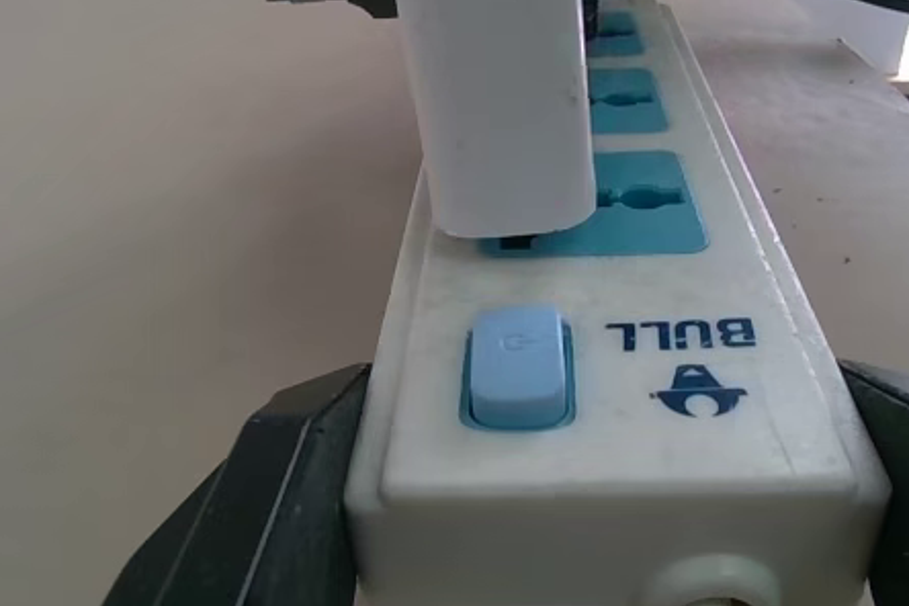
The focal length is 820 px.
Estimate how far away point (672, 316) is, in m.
0.103
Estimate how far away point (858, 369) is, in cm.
9.7
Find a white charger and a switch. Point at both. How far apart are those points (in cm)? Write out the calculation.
White charger: at (492, 31), depth ≈ 8.9 cm
Switch: at (516, 365), depth ≈ 9.1 cm
Gap in the image plane ≈ 3.7 cm
Depth gap = 9.1 − 8.9 = 0.2 cm
Distance = √(gap in the image plane² + depth gap²) = √(3.7² + 0.2²) = 3.7 cm
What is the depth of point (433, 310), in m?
0.106
